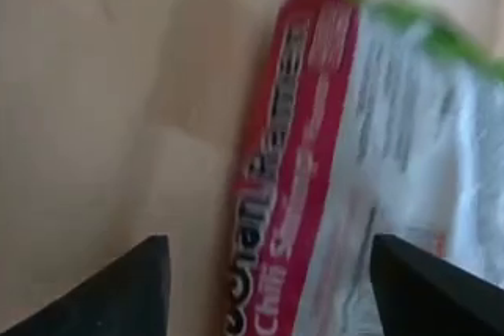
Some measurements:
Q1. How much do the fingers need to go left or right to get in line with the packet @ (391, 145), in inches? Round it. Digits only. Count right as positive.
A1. 1

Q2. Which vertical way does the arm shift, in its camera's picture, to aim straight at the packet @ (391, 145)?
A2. up

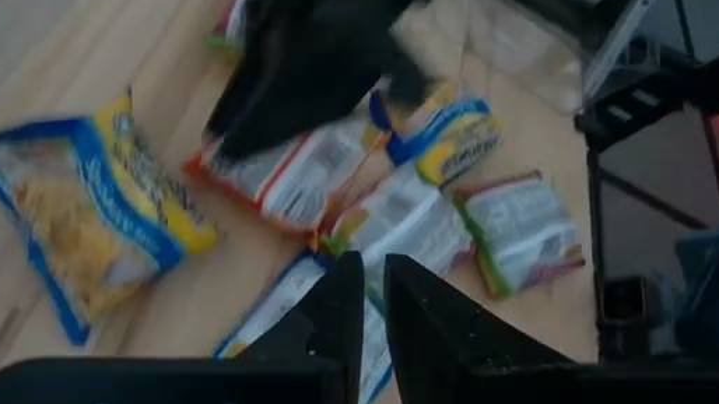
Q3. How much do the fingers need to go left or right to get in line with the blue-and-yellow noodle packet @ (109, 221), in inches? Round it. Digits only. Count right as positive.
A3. -6

